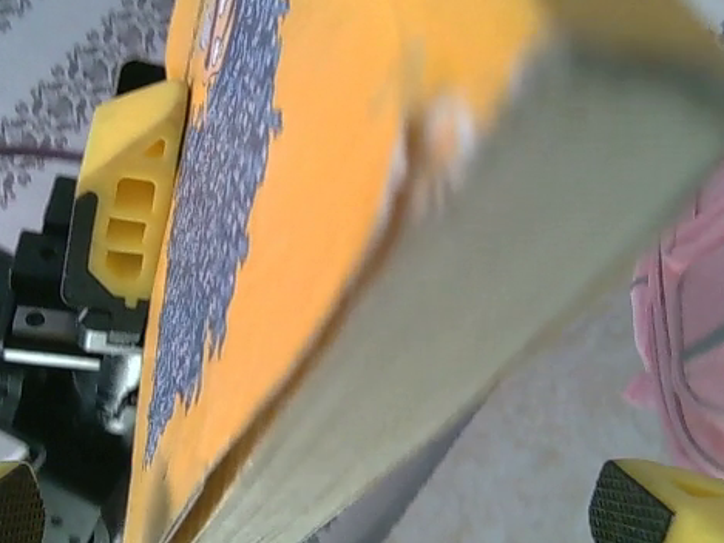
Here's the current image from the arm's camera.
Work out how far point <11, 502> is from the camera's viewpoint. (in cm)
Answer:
Its depth is about 8.3 cm.
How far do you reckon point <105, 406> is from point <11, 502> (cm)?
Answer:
I'd say 17.1 cm.
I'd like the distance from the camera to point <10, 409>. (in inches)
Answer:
About 10.8 in.
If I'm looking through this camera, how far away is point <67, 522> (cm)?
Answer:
That's 27.5 cm.
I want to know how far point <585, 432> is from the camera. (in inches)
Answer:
Its depth is about 22.2 in.
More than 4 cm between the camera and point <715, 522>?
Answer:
yes
